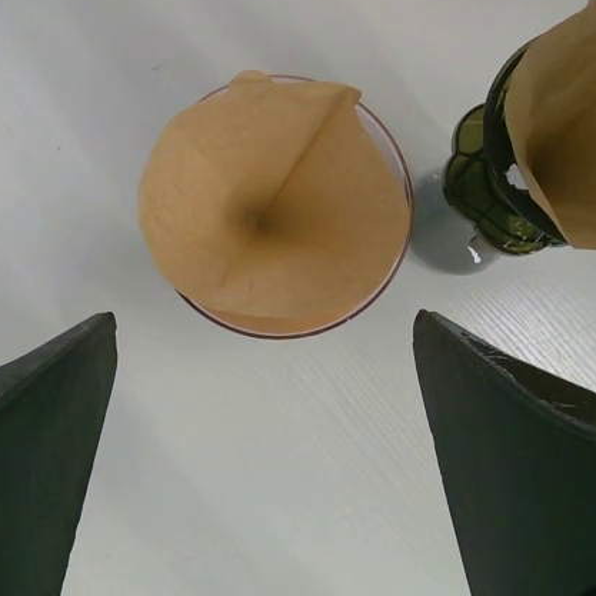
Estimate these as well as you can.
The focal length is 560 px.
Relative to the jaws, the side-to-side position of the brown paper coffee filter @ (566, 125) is 0.158 meters right.
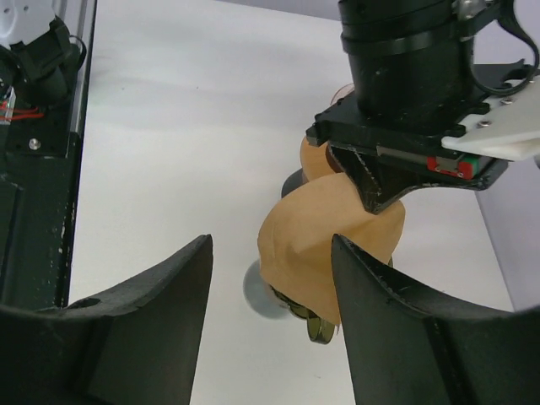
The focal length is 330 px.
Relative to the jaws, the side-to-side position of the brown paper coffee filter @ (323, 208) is 0.041 meters right.
